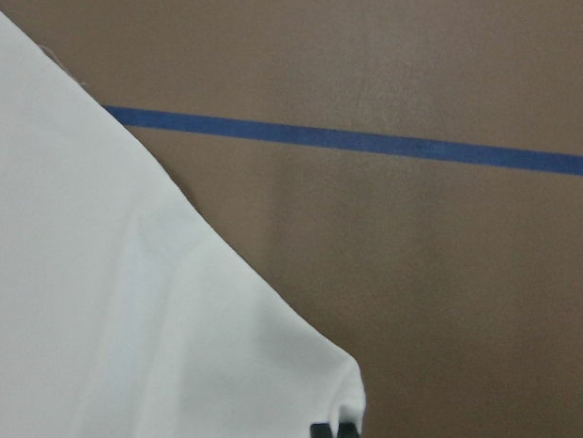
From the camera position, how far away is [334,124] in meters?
0.216

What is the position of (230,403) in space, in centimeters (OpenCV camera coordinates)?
(-2.5, 7.5, 17.9)

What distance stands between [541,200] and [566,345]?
63mm

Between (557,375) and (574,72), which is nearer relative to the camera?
(557,375)

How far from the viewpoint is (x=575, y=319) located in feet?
0.587

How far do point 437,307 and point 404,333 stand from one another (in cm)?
1.8

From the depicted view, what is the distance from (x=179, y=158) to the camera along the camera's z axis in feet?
0.711

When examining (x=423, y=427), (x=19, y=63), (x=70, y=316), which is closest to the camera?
(x=423, y=427)

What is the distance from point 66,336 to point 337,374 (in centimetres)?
11.9

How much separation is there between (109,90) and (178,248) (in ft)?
0.328

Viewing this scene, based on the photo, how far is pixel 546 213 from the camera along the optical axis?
7.62 inches

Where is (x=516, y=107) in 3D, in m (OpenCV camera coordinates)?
(0.110, -0.055, 0.211)

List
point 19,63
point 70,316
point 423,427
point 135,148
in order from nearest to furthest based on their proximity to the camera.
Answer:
point 423,427 → point 70,316 → point 135,148 → point 19,63

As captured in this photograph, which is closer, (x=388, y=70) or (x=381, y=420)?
(x=381, y=420)

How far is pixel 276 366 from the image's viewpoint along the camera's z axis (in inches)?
7.08

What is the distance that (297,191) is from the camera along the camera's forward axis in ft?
0.676

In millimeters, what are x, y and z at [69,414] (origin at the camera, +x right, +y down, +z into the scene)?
(-93, 81, 182)

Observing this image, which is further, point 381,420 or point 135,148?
point 135,148

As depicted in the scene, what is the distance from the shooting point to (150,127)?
0.224m

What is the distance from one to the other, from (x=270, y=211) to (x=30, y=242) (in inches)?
4.56

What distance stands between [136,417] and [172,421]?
15 mm

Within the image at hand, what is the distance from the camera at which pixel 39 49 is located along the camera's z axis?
24.6 cm

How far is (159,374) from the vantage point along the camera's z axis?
0.603 ft
